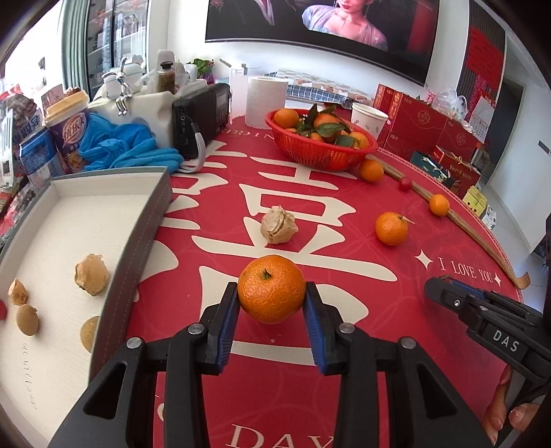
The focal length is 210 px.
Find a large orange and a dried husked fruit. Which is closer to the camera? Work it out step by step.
Large orange: at (271, 288), depth ~ 9.7 cm
Dried husked fruit: at (278, 225), depth ~ 16.1 cm
Depths: 9.7 < 16.1
Closer: large orange
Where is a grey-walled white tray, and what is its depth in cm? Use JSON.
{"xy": [144, 234], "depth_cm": 14.3}
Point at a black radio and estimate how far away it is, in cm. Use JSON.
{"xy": [203, 114], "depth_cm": 23.9}
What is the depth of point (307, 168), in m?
0.273
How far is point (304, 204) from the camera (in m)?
0.221
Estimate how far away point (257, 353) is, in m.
0.119
